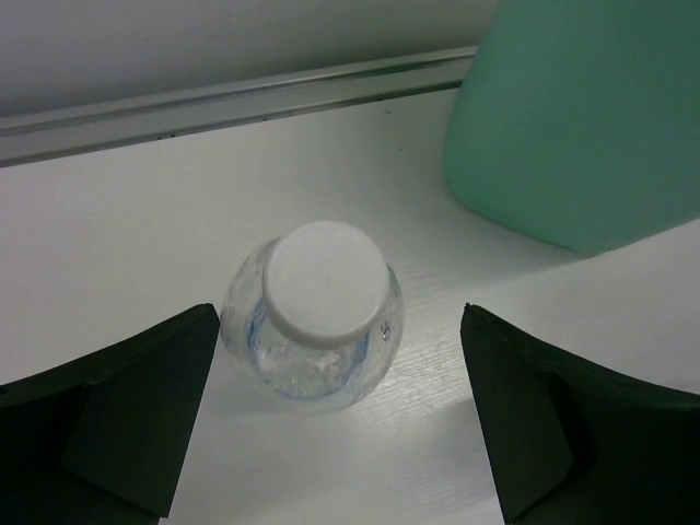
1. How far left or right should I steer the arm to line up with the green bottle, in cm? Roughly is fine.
13 centimetres to the right, approximately.
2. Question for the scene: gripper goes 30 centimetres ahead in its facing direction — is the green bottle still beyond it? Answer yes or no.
No
